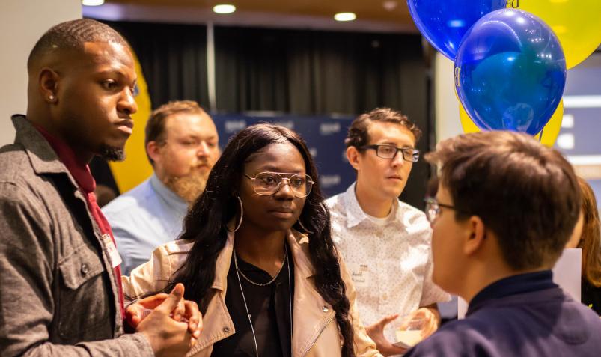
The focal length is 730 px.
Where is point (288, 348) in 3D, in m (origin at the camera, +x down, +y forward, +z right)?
(0.50, 2.13, -0.03)

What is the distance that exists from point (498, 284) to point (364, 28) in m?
6.74

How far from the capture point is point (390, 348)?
100 inches

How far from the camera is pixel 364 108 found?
8008 mm

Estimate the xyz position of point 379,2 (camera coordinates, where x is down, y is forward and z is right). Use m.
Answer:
(-1.61, 6.68, 0.73)

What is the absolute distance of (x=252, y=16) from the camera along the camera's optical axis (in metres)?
7.20

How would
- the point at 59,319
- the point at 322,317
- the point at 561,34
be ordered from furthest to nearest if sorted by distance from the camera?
the point at 561,34 → the point at 322,317 → the point at 59,319

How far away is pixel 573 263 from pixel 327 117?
4.99 m

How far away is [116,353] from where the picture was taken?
152 cm

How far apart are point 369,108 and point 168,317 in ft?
21.2

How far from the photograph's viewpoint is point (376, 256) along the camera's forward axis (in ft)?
10.4

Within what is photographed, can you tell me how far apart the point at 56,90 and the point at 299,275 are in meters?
0.96

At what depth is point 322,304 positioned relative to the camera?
2.21m

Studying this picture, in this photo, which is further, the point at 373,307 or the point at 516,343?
the point at 373,307

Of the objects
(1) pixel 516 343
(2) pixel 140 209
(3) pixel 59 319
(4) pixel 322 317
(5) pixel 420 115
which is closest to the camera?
(1) pixel 516 343

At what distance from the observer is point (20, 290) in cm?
143

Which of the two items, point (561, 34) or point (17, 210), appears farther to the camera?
point (561, 34)

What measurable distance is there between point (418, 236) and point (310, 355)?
4.15 feet

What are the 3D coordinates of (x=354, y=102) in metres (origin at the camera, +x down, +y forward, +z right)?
(-0.82, 7.94, 0.59)

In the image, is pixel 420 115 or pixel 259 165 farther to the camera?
pixel 420 115

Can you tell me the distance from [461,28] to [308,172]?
0.86 metres

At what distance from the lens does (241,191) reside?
7.29ft

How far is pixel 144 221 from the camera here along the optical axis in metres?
3.47
